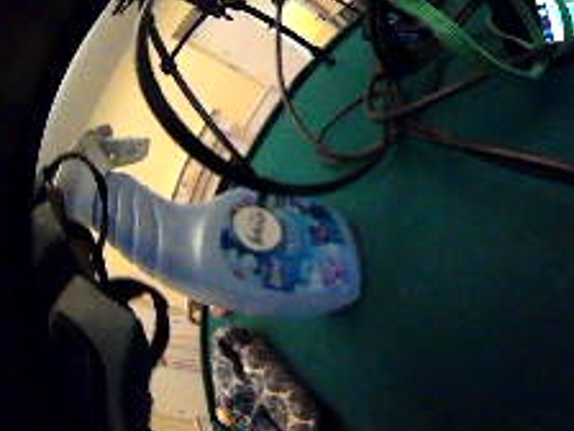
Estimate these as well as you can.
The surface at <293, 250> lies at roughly 129 millimetres from the camera.
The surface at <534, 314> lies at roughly 38 millimetres from the camera.
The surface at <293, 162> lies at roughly 414 millimetres from the camera.
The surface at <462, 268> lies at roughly 83 millimetres from the camera.
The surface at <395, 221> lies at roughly 139 millimetres from the camera.
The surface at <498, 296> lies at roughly 59 millimetres from the camera.
